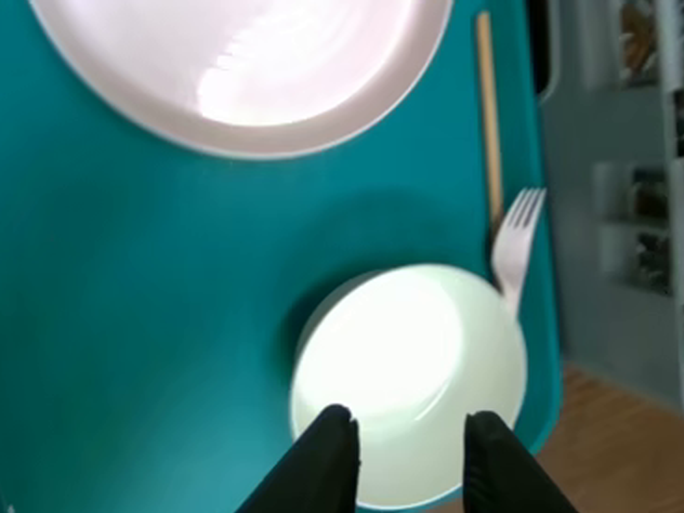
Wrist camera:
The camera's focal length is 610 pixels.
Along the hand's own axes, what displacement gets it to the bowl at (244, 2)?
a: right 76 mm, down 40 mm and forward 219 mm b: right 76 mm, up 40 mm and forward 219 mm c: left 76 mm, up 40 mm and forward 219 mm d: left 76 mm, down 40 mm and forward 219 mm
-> c
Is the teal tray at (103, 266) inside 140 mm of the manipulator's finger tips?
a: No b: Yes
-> a
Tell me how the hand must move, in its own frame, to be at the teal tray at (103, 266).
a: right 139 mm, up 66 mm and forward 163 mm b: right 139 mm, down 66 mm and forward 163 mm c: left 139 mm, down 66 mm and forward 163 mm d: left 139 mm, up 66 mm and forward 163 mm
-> c
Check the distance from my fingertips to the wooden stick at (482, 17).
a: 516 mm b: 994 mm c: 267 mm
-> c
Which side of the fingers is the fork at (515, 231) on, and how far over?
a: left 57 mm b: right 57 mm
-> b
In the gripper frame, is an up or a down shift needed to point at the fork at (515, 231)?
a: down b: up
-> a
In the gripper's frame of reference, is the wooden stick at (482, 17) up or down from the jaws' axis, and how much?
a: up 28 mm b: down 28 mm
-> a
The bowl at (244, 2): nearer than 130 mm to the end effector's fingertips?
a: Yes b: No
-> b
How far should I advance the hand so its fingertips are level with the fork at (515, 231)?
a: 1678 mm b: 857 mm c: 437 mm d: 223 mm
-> d
